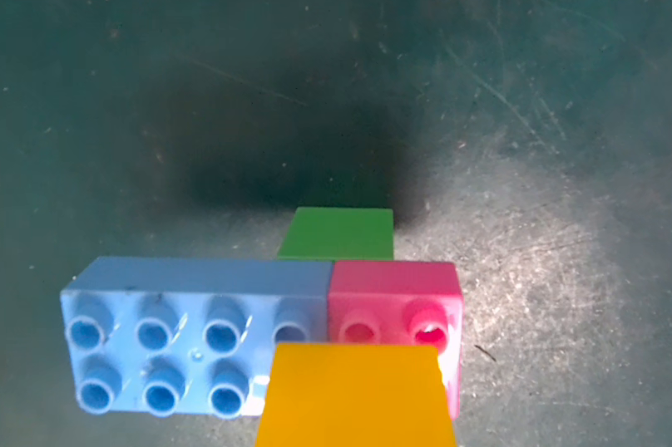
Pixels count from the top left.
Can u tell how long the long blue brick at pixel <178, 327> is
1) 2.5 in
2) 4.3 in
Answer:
1) 2.5 in
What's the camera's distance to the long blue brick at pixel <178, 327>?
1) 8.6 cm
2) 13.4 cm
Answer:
2) 13.4 cm
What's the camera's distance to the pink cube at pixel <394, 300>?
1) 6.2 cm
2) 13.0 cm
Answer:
2) 13.0 cm
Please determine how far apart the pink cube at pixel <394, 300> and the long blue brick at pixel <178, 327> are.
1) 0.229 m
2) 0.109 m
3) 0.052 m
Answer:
3) 0.052 m
